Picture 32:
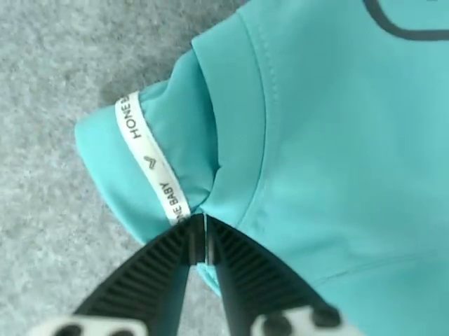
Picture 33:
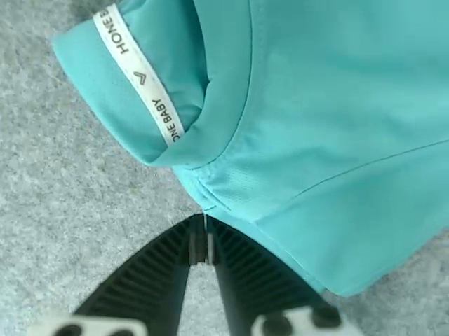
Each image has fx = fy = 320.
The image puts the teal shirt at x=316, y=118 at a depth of 141 millimeters.
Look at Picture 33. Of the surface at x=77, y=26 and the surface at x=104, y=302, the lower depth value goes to the surface at x=104, y=302.
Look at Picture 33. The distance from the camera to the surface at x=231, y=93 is 134 millimeters.
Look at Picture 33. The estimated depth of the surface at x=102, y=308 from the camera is 82 millimeters.
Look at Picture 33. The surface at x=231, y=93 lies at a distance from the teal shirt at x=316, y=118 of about 40 millimeters.
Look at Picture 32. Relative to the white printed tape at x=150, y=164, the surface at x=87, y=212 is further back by 38 millimeters.
